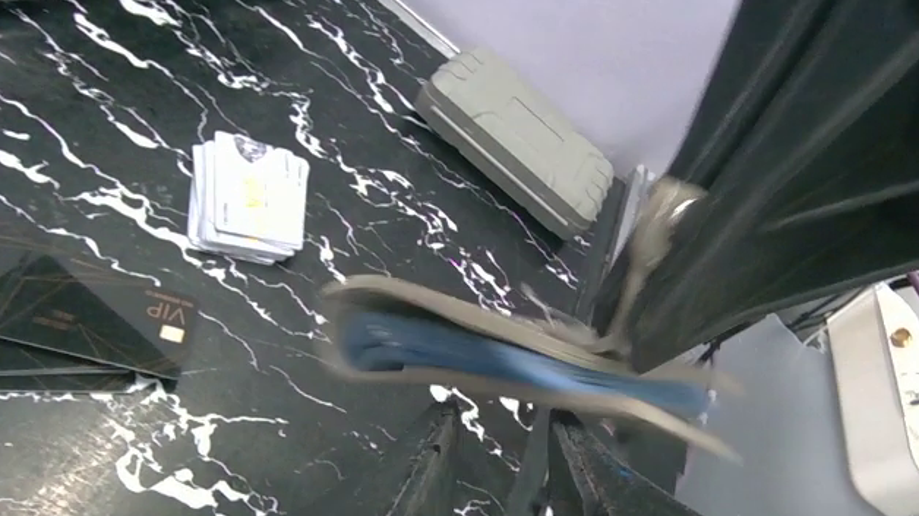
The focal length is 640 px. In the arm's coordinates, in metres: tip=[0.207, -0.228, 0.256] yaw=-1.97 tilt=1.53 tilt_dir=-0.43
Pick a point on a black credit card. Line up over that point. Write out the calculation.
Black credit card: pixel (95, 315)
Spot straight below the gripper: (499, 417)
Error right in the picture ≈ -0.104 m
Error up in the picture ≈ 0.135 m
Picture right, in the arm's axes = (cos(yaw), sin(yaw)) = (cos(-1.97), sin(-1.97)) = (-0.389, -0.921)
Picture up, in the arm's axes = (-sin(yaw), cos(yaw)) = (0.921, -0.389)
Move = error right · picture right + error up · picture up = -0.104 · (-0.389, -0.921) + 0.135 · (0.921, -0.389) = (0.165, 0.043) m
Target = tip + move = (0.207, -0.228) + (0.165, 0.043) = (0.372, -0.185) m
Distance to move = √(0.165² + 0.043²) = 0.171 m
Lined up already (within 0.02 m)? 0.171 ≥ 0.02, so no
